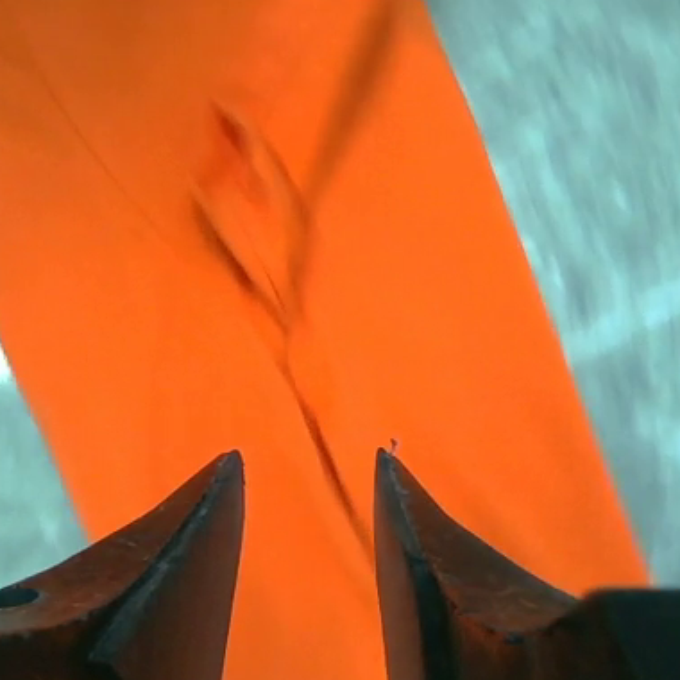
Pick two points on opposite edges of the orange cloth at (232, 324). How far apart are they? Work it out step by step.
Real size ~ 20.6 cm
Edge pixels: (38, 419), (500, 195)
Size in pixels = sqrt((500 - 38)**2 + (419 - 195)**2) = 513 px
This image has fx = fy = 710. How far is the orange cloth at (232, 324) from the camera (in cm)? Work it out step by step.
Depth = focal length * real size / size in pixels = 710 * 20.6 / 513 = 28.5 cm
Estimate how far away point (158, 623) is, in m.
0.08
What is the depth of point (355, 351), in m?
0.28
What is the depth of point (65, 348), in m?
0.27
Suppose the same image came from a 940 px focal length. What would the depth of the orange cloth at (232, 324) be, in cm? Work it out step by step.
Depth = focal length * real size / size in pixels = 940 * 20.6 / 513 = 37.7 cm
